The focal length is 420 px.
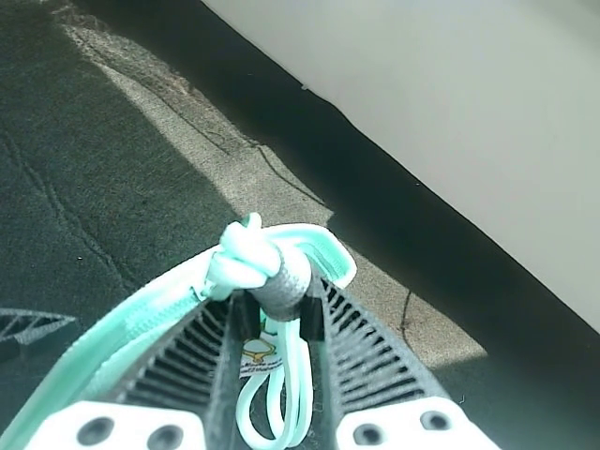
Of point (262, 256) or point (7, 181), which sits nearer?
point (262, 256)

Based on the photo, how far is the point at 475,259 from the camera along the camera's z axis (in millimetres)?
435

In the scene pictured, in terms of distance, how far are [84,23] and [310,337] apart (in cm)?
51.6

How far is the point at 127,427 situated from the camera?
0.071 m

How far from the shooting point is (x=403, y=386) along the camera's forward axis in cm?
8.8

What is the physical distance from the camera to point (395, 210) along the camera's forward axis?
1.461 ft

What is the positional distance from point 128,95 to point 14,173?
136mm

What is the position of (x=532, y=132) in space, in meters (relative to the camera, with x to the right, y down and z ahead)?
(0.175, -0.073, 0.335)

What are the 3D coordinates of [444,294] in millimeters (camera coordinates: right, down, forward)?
(130, 67, 409)

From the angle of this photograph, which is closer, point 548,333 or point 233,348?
point 233,348

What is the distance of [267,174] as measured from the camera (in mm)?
436

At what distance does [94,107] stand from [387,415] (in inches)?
17.81

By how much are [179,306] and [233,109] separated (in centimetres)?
36.5

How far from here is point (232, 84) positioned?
1.586ft

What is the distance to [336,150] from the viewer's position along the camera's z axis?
0.468m

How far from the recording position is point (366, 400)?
0.084 meters

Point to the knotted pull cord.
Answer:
(246, 251)

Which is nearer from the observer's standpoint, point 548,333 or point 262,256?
point 262,256
